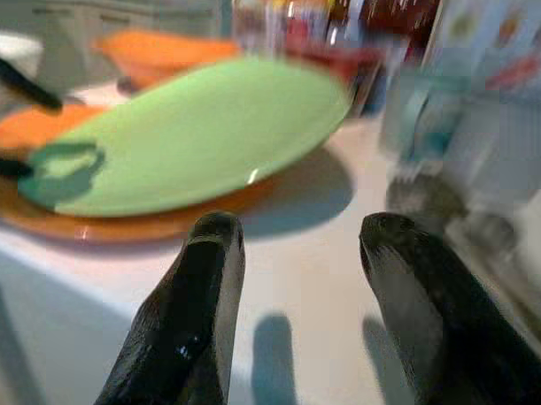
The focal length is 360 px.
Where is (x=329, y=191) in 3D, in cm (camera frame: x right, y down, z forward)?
(4.2, -0.8, 25.3)

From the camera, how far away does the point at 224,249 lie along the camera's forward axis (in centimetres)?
7.5

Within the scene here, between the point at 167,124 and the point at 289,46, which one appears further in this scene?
the point at 289,46

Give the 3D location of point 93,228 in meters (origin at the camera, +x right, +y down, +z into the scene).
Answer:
(-0.093, 0.014, 0.186)

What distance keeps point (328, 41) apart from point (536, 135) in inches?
9.55

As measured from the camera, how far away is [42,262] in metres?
0.188

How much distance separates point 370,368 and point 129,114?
269 millimetres

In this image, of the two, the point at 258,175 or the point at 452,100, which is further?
the point at 452,100

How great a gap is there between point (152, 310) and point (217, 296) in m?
0.012

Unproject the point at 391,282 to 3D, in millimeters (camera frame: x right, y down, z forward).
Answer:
(27, 18, 79)

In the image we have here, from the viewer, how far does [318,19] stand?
42.3 cm

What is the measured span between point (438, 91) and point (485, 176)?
0.092 meters

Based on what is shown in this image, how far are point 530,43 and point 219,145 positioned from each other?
1.065 feet

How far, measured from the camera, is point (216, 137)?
264 mm

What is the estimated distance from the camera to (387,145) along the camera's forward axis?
1.055ft

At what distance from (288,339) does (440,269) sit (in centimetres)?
9.8

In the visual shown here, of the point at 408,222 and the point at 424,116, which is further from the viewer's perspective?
the point at 424,116

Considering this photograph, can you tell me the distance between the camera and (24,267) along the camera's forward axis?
19.3 centimetres

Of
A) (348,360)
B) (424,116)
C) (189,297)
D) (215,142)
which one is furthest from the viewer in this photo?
(424,116)

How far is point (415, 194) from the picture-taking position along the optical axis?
0.251 m

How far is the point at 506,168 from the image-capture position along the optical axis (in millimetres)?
284

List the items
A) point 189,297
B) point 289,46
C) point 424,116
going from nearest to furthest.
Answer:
point 189,297 < point 424,116 < point 289,46

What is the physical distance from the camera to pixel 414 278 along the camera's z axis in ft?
0.223
